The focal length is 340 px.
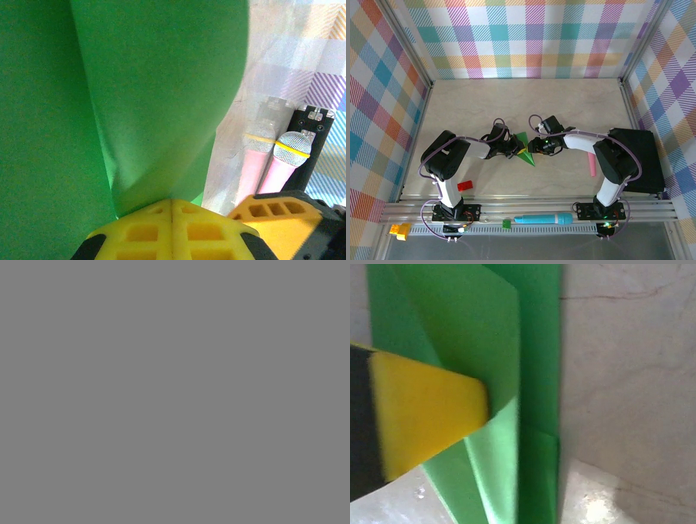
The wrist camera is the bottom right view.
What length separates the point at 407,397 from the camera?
87 mm

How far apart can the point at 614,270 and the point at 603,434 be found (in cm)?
4.5

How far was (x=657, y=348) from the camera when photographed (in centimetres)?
9.2

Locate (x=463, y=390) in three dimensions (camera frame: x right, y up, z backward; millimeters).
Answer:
(-18, 1, -103)

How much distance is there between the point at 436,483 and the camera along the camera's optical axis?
0.149 metres

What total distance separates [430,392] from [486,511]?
0.200 feet

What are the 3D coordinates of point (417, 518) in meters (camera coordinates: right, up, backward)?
(-0.053, -0.063, -0.162)

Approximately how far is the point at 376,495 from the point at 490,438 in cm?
10.2

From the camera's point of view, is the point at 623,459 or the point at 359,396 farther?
the point at 623,459

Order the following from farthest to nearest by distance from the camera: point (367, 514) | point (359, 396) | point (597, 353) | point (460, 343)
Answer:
1. point (367, 514)
2. point (460, 343)
3. point (597, 353)
4. point (359, 396)

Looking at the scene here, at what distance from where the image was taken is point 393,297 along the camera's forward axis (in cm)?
14.5

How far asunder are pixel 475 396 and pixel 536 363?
0.022 meters

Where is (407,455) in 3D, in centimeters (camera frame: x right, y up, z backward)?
(-3.1, -1.6, -8.7)

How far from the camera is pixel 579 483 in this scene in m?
0.109

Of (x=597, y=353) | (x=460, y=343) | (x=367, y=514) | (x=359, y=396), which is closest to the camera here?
(x=359, y=396)

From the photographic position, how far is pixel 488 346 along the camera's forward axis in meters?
0.117

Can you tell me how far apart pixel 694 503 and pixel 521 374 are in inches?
2.44

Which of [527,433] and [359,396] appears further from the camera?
[527,433]

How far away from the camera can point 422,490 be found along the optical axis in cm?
15.6

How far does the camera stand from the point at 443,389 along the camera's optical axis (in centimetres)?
9.7

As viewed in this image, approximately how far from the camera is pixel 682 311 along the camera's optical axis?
8.7 cm

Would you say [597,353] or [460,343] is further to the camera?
[460,343]

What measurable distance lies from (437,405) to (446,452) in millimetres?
53
